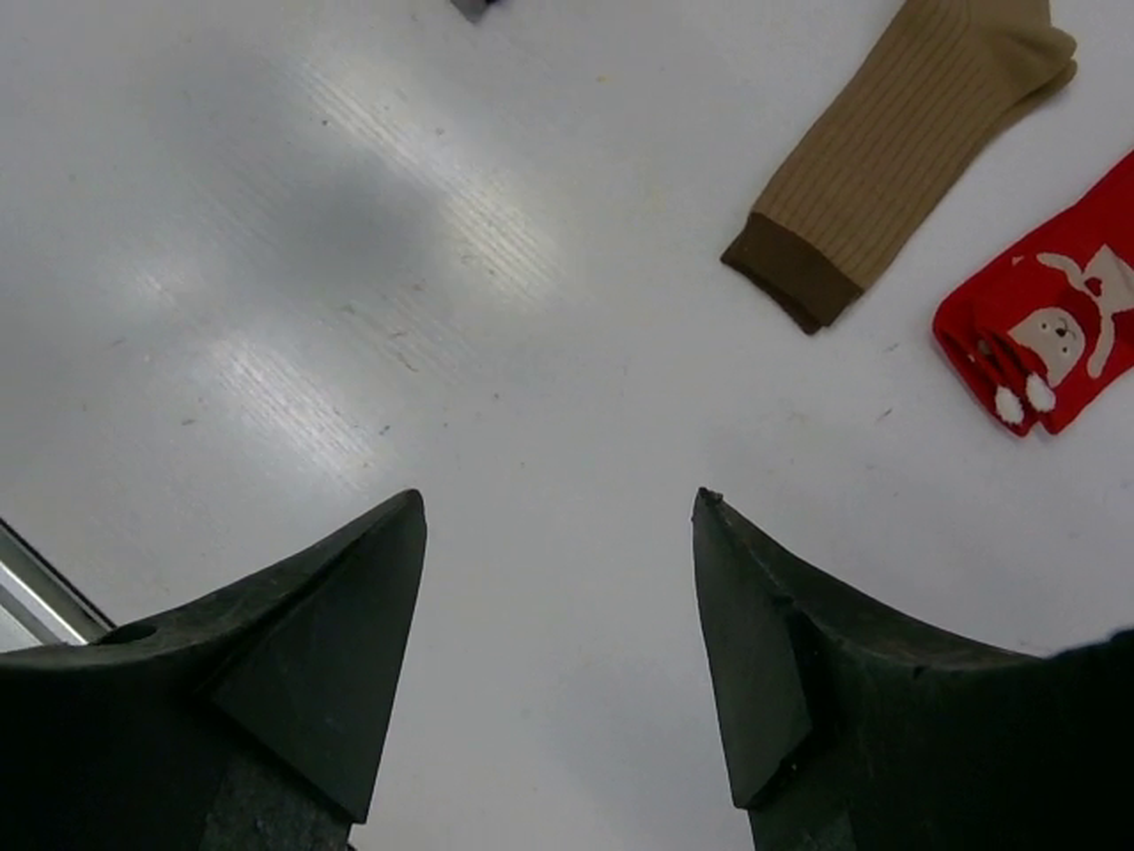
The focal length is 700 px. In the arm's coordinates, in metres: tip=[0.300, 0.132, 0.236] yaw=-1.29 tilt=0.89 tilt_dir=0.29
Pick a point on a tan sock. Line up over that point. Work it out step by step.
Tan sock: pixel (959, 70)
Going straight down, the gripper lands at: (580, 462)
Error right in the image ≈ 0.202 m
Error up in the image ≈ 0.210 m
Image right, in the arm's axes = (cos(yaw), sin(yaw)) = (cos(-1.29), sin(-1.29)) = (0.277, -0.961)
Image up, in the arm's axes = (-sin(yaw), cos(yaw)) = (0.961, 0.277)
Move = error right × image right + error up × image up = 0.202 × (0.277, -0.961) + 0.210 × (0.961, 0.277) = (0.258, -0.136) m
New position = tip + move = (0.300, 0.132) + (0.258, -0.136) = (0.558, -0.004) m
Distance to move = √(0.258² + (-0.136)²) = 0.292 m
Lined up to begin with (within 0.02 m)? 0.292 ≥ 0.02, so no
